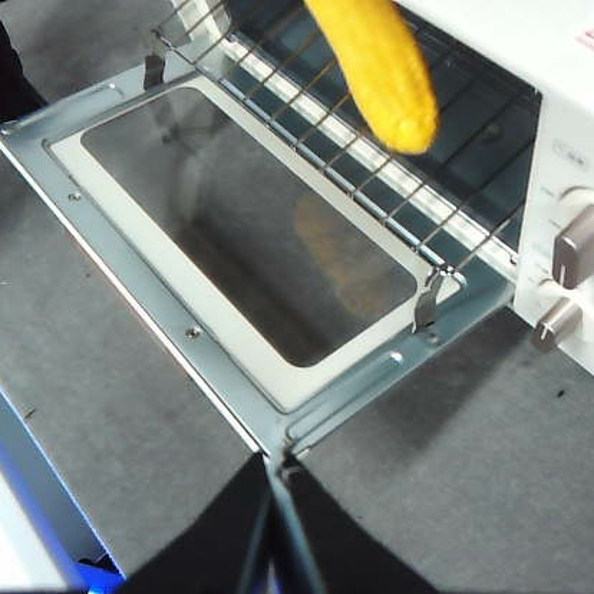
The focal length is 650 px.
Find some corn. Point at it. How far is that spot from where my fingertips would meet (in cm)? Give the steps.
Where the fingertips would meet: at (274, 466), depth: about 13.4 cm
Corn: at (380, 58), depth: about 27.4 cm
Ahead = object depth - fingertip depth = 27.4 - 13.4 = 14.0 cm
Right of the fingertips: about 4.5 cm
Down from the fingertips: about -14.6 cm
Distance = sqrt(ahead^2 + right^2 + down^2) = sqrt(14.0^2 + 4.5^2 + (-14.6)^2) = 20.7 cm
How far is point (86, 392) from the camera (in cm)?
43.6
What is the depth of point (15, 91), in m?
0.45
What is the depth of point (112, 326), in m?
0.45
